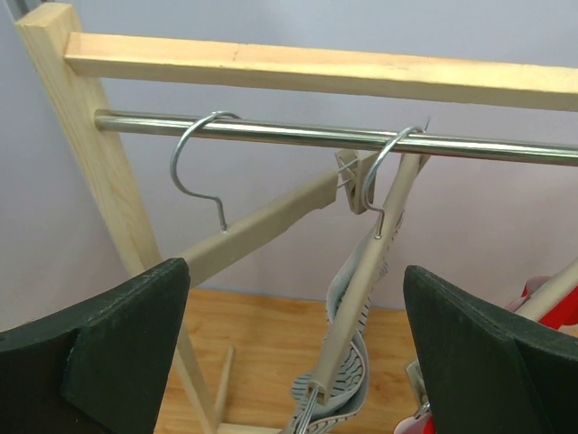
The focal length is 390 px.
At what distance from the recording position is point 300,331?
711 millimetres

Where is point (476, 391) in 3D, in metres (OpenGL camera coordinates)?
(0.043, -0.040, -0.088)

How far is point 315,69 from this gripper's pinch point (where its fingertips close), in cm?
7.8

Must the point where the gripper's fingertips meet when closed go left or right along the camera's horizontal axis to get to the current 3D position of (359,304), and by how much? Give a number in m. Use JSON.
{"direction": "right", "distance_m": 0.038}

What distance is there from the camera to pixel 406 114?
1.488 feet

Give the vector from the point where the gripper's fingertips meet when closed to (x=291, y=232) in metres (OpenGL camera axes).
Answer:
(0.003, -0.005, -0.475)

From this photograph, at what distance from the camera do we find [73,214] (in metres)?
0.52

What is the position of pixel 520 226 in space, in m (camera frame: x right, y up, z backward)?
(0.335, -0.014, -0.556)

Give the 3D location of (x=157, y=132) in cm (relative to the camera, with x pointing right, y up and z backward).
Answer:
(-6.2, 4.0, -18.3)

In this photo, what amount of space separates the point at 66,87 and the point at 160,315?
10.5 centimetres

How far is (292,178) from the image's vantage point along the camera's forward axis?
542 millimetres

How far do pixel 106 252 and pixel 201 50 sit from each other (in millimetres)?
538

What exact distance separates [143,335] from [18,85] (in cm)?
41.1

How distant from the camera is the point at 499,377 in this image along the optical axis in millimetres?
77

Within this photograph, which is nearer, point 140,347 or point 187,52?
point 140,347

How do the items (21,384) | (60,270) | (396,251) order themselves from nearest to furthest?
1. (21,384)
2. (60,270)
3. (396,251)

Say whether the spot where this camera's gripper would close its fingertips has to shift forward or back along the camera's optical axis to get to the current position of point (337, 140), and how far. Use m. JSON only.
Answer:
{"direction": "forward", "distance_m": 0.031}

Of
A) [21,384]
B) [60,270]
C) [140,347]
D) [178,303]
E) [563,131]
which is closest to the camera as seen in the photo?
[21,384]

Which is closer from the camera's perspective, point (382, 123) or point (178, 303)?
point (178, 303)

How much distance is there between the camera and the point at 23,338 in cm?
7.5

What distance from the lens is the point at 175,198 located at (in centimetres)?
59.7

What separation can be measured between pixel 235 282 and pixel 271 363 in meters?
0.16

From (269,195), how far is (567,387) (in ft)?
1.71

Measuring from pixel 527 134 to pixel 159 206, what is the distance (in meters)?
0.52

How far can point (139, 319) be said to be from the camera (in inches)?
4.31

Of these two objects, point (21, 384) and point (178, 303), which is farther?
point (178, 303)

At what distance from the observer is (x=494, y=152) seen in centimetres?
17.8
